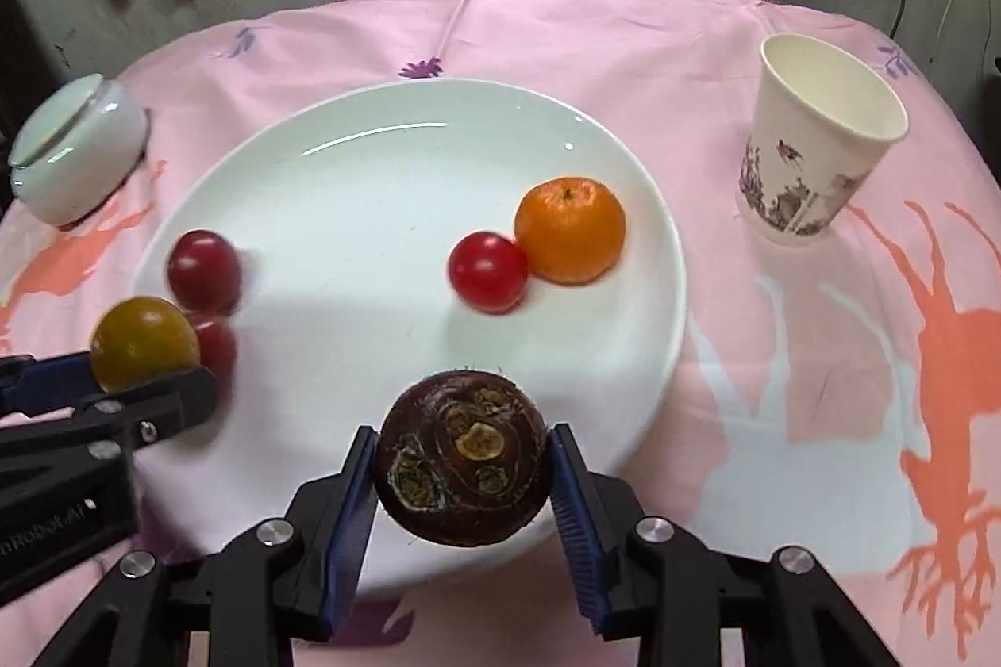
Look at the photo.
Input: If the paper cup were in the middle of the frame, which direction, right or left, would the camera turn to put the dark purple fruit near x=462, y=476 there instead?
Output: Left
Input: With x set to the dark purple fruit near x=462, y=476's center column, would img[:, :x] contain the paper cup's center?
Output: No
